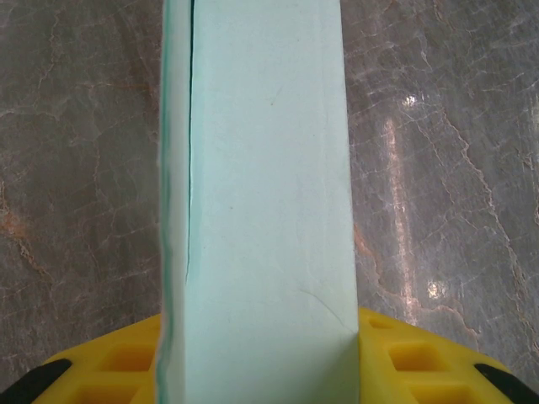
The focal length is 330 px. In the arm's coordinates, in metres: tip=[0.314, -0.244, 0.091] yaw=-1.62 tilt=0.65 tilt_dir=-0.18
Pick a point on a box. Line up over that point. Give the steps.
Box: pixel (260, 210)
Spot straight below the gripper: (269, 325)
Offset right in the image ≈ -0.003 m
Offset up in the image ≈ 0.029 m
Image right, in the arm's axes = (cos(yaw), sin(yaw)) = (cos(-1.62), sin(-1.62)) = (-0.049, -0.999)
Image up, in the arm's axes = (-sin(yaw), cos(yaw)) = (0.999, -0.049)
Move = offset right * image right + offset up * image up = -0.003 * (-0.049, -0.999) + 0.029 * (0.999, -0.049) = (0.029, 0.002) m
Target = tip + move = (0.314, -0.244) + (0.029, 0.002) = (0.343, -0.242) m
Length of the move = sqrt(0.029^2 + 0.002^2) = 0.029 m
Lined up already (within 0.02 m)? 0.029 >= 0.02, so no
